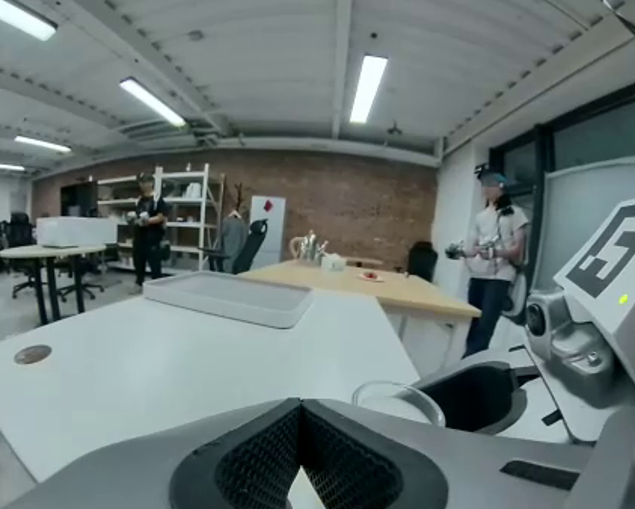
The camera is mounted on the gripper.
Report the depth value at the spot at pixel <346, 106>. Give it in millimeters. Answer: 3001 mm
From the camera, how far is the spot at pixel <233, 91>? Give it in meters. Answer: 2.687 m
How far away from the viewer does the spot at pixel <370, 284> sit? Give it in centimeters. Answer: 105.9 cm
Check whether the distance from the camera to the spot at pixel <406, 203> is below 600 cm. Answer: yes
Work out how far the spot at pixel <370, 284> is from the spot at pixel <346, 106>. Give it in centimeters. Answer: 295.6 cm
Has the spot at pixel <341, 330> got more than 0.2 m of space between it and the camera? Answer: yes
